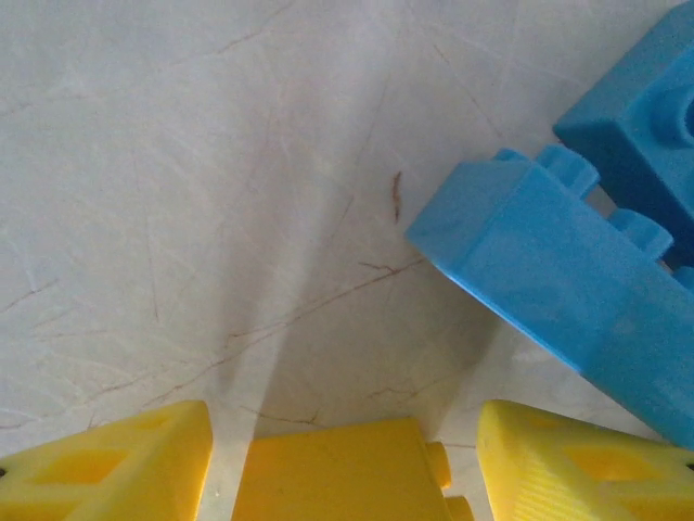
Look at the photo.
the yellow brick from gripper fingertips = 1 cm
